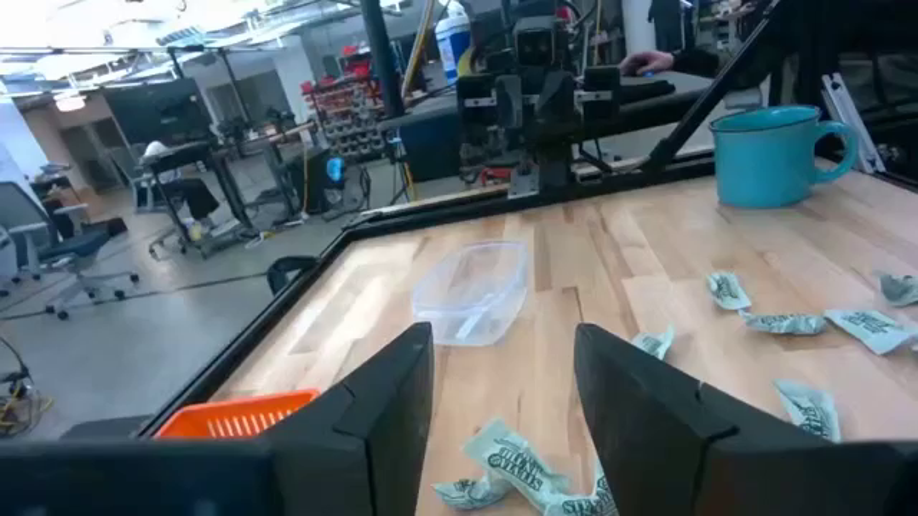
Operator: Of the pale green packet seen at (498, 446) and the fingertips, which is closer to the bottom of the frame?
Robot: The pale green packet seen at (498, 446) is nearer the bottom of the frame than the fingertips.
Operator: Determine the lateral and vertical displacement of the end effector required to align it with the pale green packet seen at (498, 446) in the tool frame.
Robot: The gripper should go 0.009 metres to the right and 0.127 metres down.
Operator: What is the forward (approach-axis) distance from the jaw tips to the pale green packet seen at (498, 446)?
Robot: Looks like 0.109 metres.
